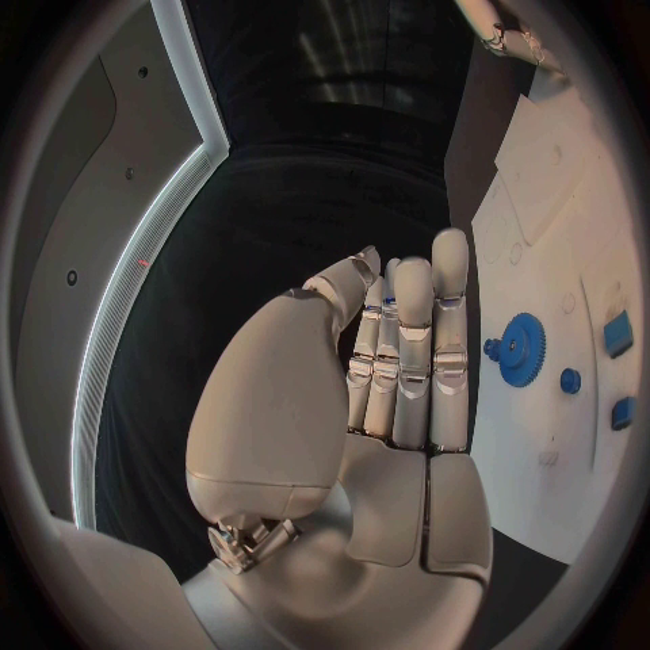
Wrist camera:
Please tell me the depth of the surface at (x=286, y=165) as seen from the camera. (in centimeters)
82.9
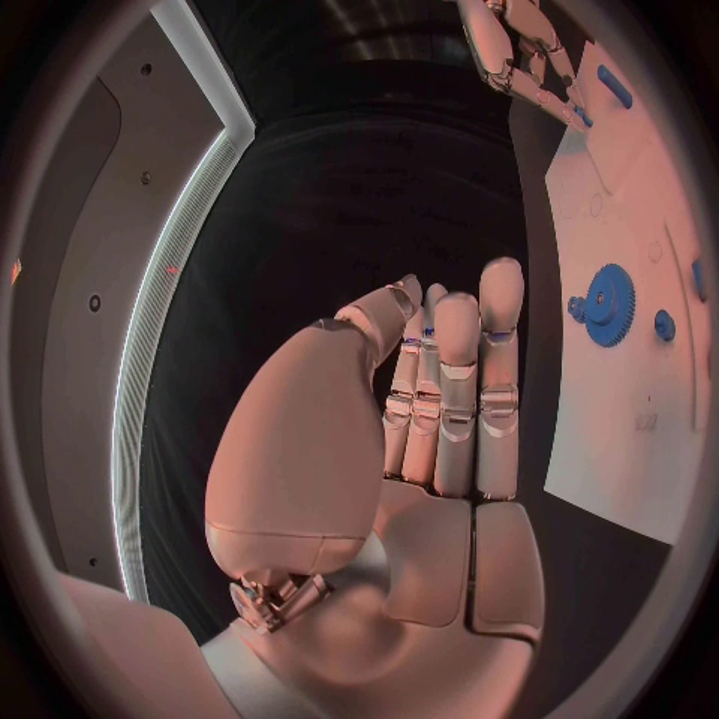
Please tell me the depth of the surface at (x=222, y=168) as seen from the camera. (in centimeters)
89.3
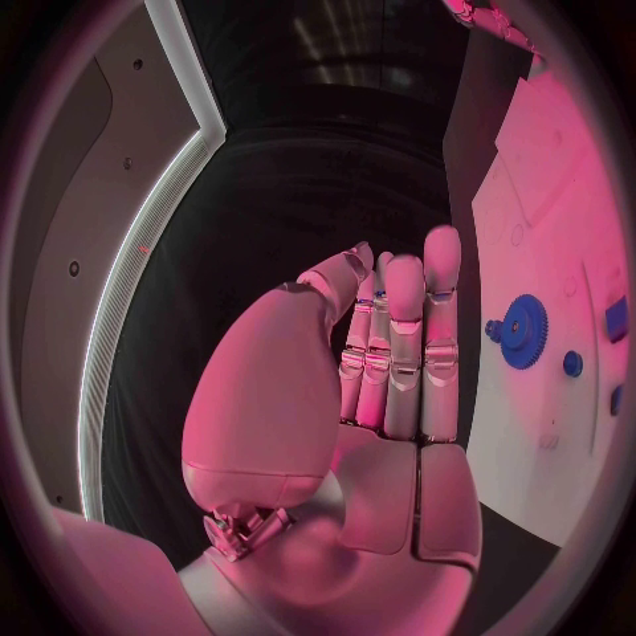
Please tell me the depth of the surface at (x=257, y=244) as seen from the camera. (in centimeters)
68.2
